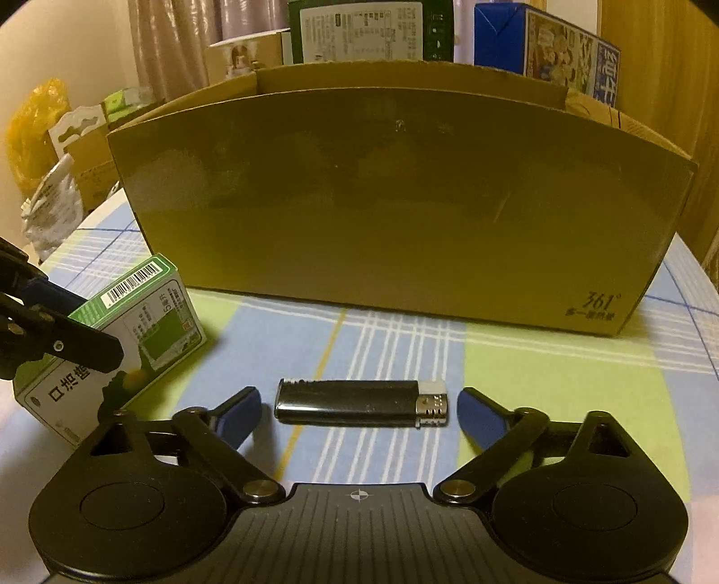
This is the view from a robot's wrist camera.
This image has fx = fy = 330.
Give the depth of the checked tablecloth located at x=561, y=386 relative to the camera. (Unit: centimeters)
15.9 cm
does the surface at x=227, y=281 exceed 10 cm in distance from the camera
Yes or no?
yes
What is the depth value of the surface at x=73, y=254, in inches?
11.4 in
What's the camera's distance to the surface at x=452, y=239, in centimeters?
15.7 cm
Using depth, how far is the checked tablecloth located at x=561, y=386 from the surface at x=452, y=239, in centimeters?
10.1 cm
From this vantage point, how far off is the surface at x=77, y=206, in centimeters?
78.1 cm
